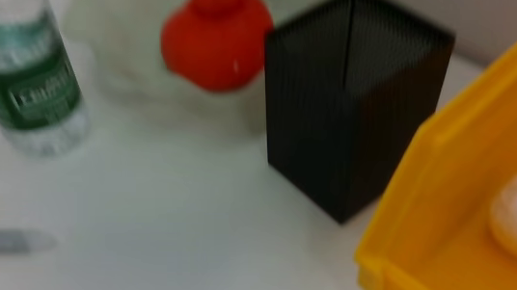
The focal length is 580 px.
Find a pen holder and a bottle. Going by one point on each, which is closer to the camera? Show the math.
Pen holder: pixel (356, 67), depth ≈ 37.0 cm
Bottle: pixel (0, 19), depth ≈ 33.3 cm
Comparison: 33.3 < 37.0
Answer: bottle
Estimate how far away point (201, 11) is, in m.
0.419
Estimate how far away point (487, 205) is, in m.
0.356
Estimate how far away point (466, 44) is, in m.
0.451
